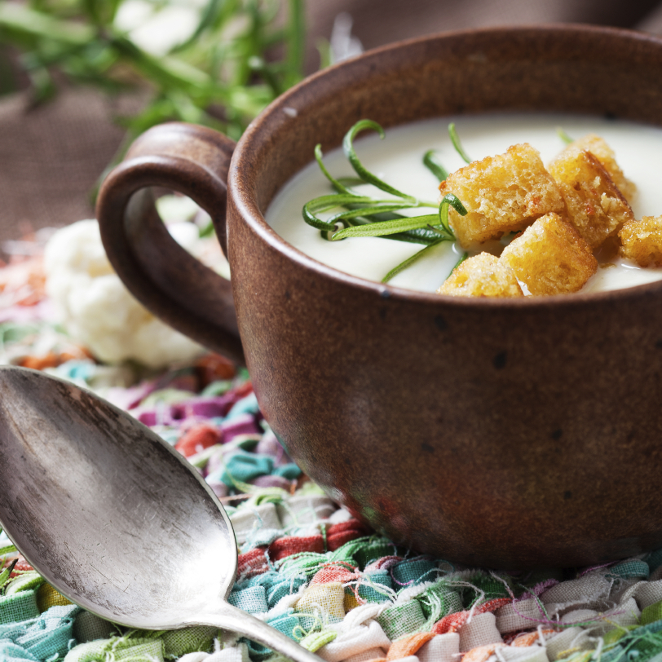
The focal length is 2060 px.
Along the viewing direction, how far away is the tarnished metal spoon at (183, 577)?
37.8 cm.
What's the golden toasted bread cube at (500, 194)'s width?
2.0 cm.
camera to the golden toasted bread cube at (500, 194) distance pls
37.4 cm.
